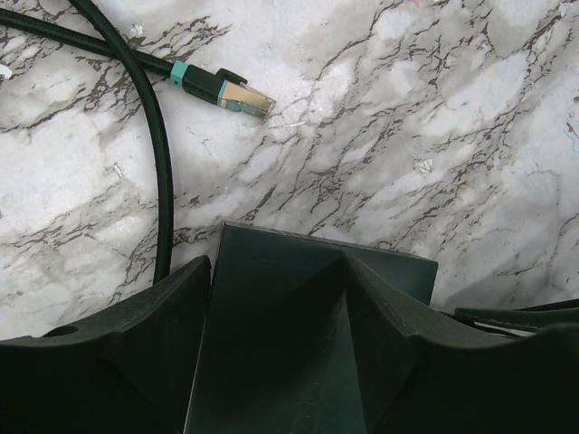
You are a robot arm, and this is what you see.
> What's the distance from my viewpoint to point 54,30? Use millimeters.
It's 138 millimeters away.
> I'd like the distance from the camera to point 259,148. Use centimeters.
Its depth is about 16.5 centimeters.
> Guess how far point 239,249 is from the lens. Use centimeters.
The camera is 14.2 centimeters from point 239,249.
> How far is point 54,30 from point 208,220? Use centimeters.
9.6 centimeters or so.
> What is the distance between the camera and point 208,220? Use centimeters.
Its depth is about 16.2 centimeters.
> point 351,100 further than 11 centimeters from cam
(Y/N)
Y.
